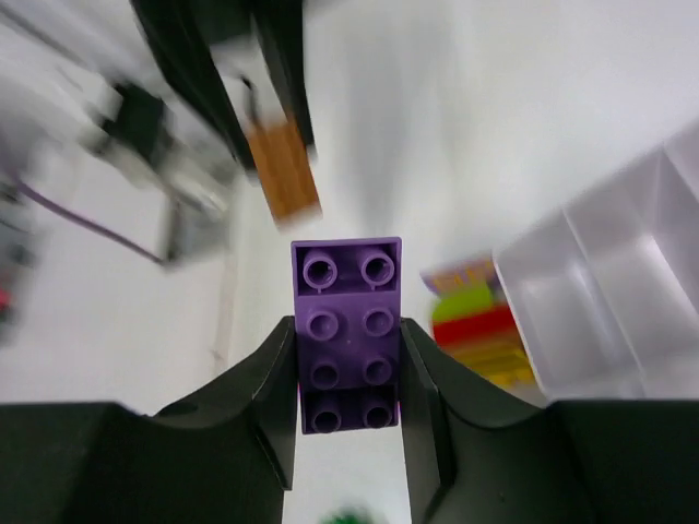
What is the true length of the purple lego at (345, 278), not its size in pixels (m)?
0.058

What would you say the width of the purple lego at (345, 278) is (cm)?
3.0

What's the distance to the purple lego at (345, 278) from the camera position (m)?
0.126

